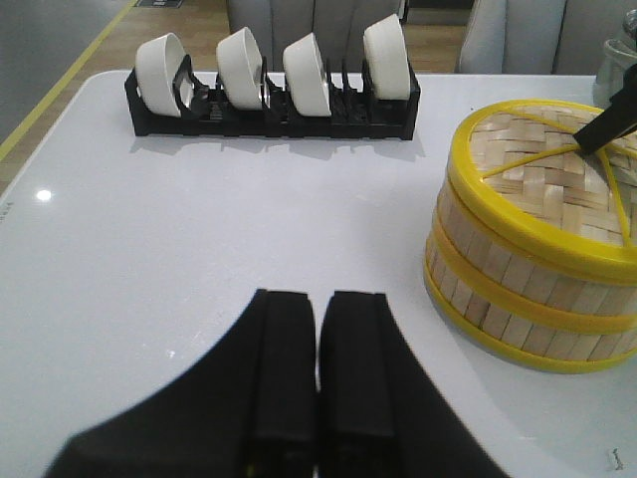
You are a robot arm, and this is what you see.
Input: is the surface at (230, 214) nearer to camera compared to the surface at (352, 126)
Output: yes
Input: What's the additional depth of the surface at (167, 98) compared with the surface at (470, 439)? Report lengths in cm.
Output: 59.3 cm
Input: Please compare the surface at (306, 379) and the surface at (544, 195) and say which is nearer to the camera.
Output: the surface at (306, 379)
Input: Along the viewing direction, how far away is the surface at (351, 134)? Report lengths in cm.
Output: 71.0 cm
